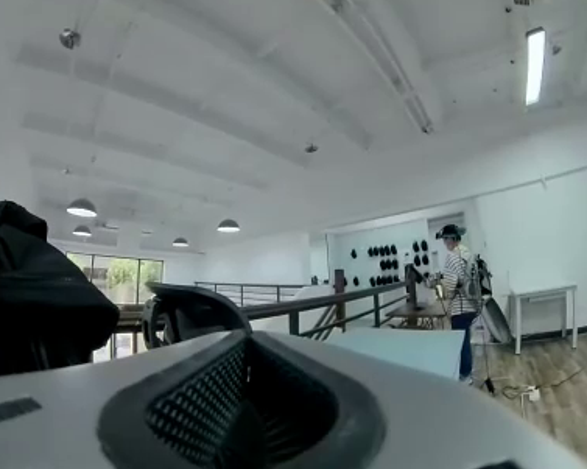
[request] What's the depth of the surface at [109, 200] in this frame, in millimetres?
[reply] About 5033 millimetres
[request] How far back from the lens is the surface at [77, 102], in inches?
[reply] About 88.4 inches
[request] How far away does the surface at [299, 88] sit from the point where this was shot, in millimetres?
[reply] About 2772 millimetres
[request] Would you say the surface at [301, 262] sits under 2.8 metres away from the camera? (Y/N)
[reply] N
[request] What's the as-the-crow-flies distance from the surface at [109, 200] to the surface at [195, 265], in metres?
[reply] About 2.980 metres
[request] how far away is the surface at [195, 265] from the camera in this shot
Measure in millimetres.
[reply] About 6224 millimetres
